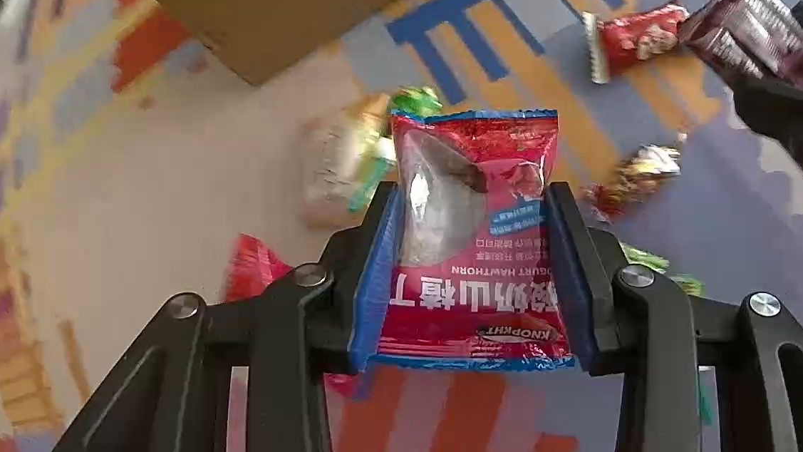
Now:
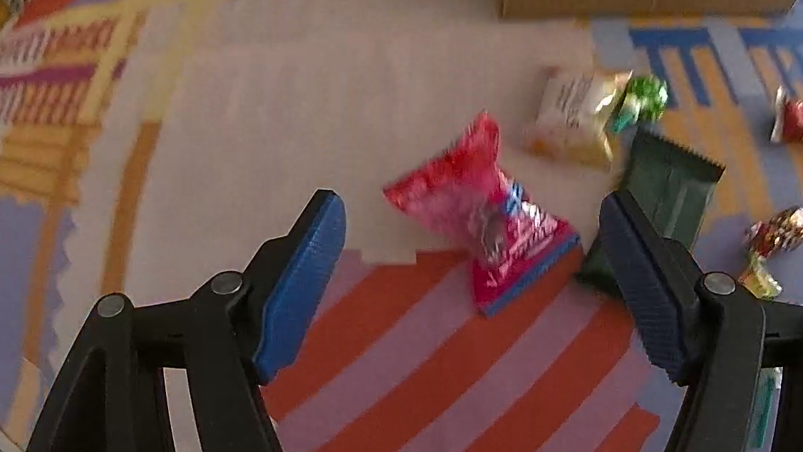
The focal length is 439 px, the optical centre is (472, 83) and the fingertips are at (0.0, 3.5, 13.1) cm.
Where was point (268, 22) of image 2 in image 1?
[92, 185]
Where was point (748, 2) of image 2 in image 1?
out of view
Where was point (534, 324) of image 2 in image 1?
[404, 393]
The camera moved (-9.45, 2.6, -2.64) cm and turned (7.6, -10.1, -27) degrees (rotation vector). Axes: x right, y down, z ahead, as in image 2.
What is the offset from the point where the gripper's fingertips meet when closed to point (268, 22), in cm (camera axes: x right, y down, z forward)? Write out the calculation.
Same point in image 1: (92, 185)
Lens distortion: too large to triangulate
Estimated depth ≈ 28.3 cm
Right of the camera ≈ -14.3 cm
Down from the camera ≈ -4.3 cm
Offset = (right, down, depth) - fingertips = (-14.3, -4.3, 28.3) - (0.0, 3.5, 13.1) = (-14.3, -7.8, 15.2) cm
Between the fingers? no
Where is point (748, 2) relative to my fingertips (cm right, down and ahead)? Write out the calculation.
Same point in image 1: out of view, so can't triangulate
Estimated depth ≈ 25.9 cm
Right of the camera ≈ 19.3 cm
Down from the camera ≈ -5.7 cm
Offset = (right, down, depth) - fingertips = (19.3, -5.7, 25.9) - (0.0, 3.5, 13.1) = (19.3, -9.2, 12.8) cm
Between the fingers? no
